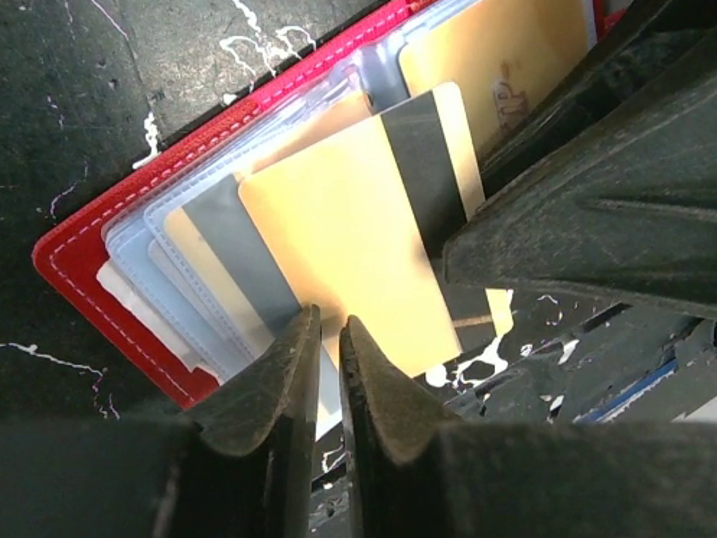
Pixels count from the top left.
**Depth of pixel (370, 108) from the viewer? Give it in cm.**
Close to 12.9 cm.

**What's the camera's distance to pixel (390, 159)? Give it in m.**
Somewhere near 0.132 m.

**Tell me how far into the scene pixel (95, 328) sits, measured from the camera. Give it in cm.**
Approximately 13.1 cm.

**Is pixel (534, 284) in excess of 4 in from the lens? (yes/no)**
Yes.

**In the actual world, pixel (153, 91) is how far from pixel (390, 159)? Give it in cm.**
The distance is about 5.4 cm.

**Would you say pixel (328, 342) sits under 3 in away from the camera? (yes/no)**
No.

